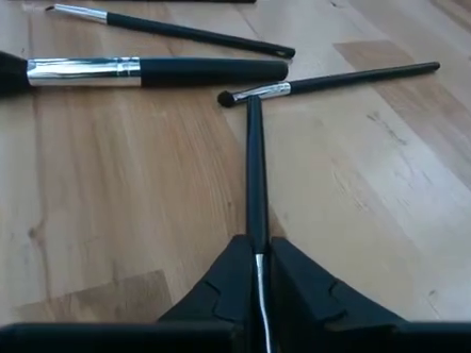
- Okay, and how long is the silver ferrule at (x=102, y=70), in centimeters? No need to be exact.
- around 4 centimeters
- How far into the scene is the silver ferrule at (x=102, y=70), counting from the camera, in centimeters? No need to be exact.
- around 13 centimeters
